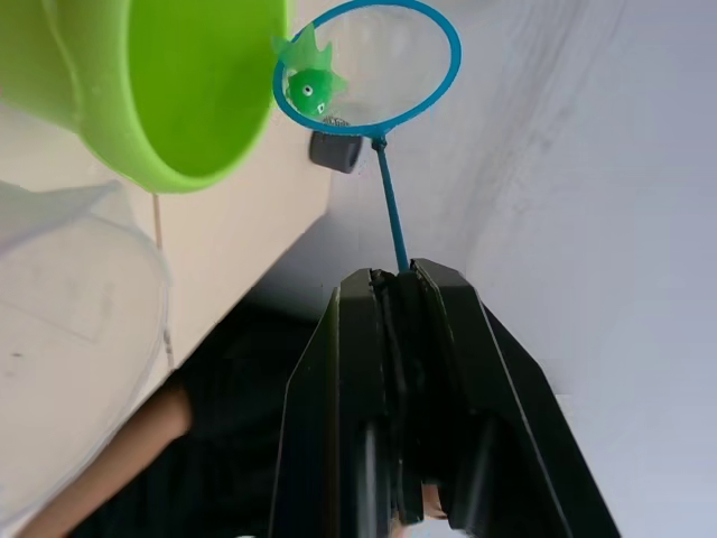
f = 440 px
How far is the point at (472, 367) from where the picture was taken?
The point at (472, 367) sits about 0.061 m away.

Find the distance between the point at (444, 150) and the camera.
0.615 m from the camera.

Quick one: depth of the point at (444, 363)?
About 0.063 m from the camera.

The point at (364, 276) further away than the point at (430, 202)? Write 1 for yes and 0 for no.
0

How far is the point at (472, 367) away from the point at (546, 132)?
I'd say 0.580 m.

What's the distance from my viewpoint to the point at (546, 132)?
0.563 m.

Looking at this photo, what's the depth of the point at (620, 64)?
I'd say 0.503 m.

